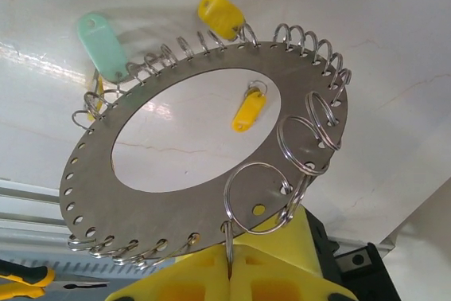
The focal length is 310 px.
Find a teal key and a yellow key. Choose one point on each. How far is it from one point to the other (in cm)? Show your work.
Teal key: at (103, 45), depth ≈ 22.3 cm
Yellow key: at (223, 15), depth ≈ 23.4 cm
Difference in the image plane ≈ 8.9 cm
Depth difference = 23.4 − 22.3 = 1.1 cm
Straight-line distance = √(difference in the image plane² + depth difference²) = √(8.9² + 1.1²) = 9.0 cm
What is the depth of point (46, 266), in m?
0.337
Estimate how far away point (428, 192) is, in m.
0.584
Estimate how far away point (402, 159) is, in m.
0.478
